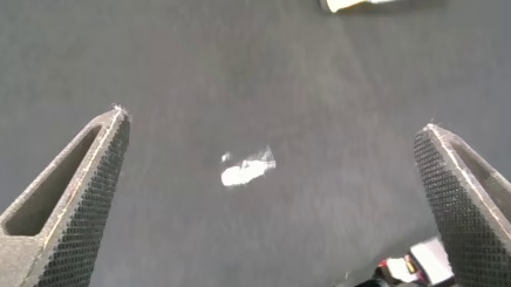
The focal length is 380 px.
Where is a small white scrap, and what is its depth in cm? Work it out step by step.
Location: (253, 168)
Edge pixels: (222, 183), (272, 157)
Size in the image = √((272 − 222)² + (183 − 157)²) = 56 px
True size ≈ 6.0 cm
Depth = focal length × true size ÷ size in the image = 380 × 6.0 ÷ 56 = 40.7 cm
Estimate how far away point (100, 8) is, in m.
0.408
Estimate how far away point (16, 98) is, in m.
0.388
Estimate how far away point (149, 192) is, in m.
0.387
